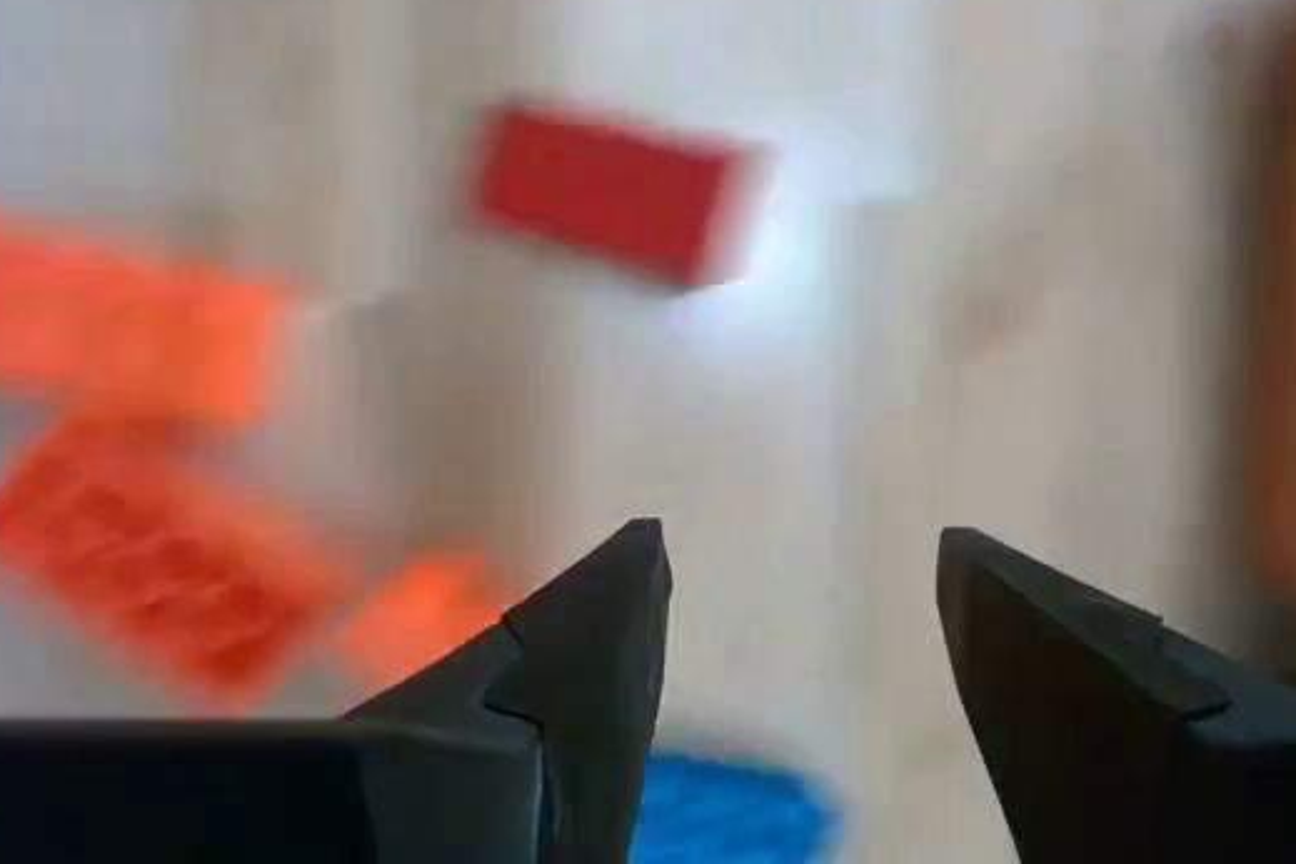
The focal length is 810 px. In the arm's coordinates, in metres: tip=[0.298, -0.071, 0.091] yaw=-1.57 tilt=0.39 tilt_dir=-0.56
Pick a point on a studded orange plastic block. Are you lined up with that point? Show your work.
Studded orange plastic block: pixel (71, 318)
Where the gripper would land: (695, 484)
Error right in the picture ≈ -0.127 m
Error up in the picture ≈ 0.037 m
Picture right, in the arm's axes = (cos(yaw), sin(yaw)) = (cos(-1.57), sin(-1.57)) = (0.001, -1.000)
Picture up, in the arm's axes = (-sin(yaw), cos(yaw)) = (1.000, 0.001)
Move = error right * picture right + error up * picture up = -0.127 * (0.001, -1.000) + 0.037 * (1.000, 0.001) = (0.037, 0.127) m
New position = tip + move = (0.298, -0.071) + (0.037, 0.127) = (0.335, 0.056) m
Length of the move = sqrt(0.037^2 + 0.127^2) = 0.132 m
Lined up (within 0.02 m)? 0.132 >= 0.02, so no
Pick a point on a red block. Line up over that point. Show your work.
Red block: pixel (600, 186)
Where the gripper would land: (695, 484)
Error right in the picture ≈ -0.024 m
Error up in the picture ≈ 0.069 m
Picture right, in the arm's axes = (cos(yaw), sin(yaw)) = (cos(-1.57), sin(-1.57)) = (0.001, -1.000)
Picture up, in the arm's axes = (-sin(yaw), cos(yaw)) = (1.000, 0.001)
Move = error right * picture right + error up * picture up = -0.024 * (0.001, -1.000) + 0.069 * (1.000, 0.001) = (0.069, 0.024) m
New position = tip + move = (0.298, -0.071) + (0.069, 0.024) = (0.367, -0.047) m
Length of the move = sqrt(0.069^2 + 0.024^2) = 0.073 m
Lined up to begin with (within 0.02 m)? 0.073 >= 0.02, so no
